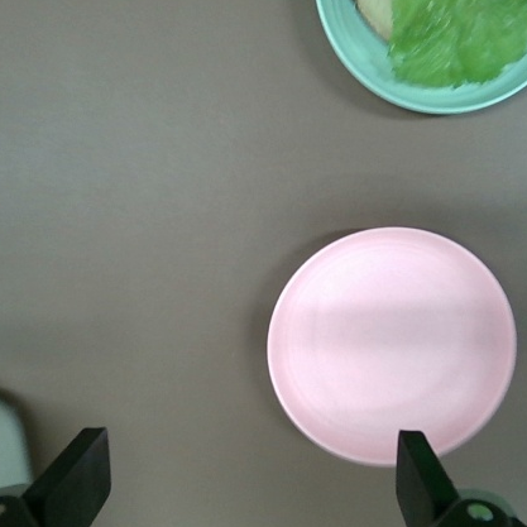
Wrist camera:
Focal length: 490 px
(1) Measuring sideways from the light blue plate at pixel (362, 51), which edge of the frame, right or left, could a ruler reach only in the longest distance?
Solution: left
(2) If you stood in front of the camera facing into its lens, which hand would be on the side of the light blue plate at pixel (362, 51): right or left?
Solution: left
